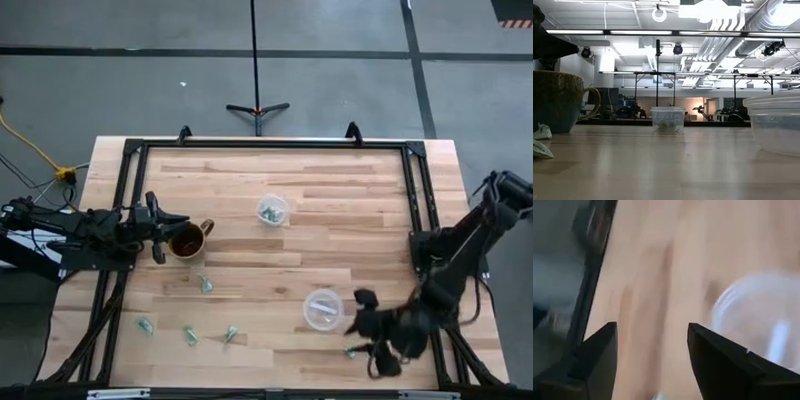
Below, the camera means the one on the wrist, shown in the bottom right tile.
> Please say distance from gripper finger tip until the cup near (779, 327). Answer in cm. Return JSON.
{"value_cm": 18.6}
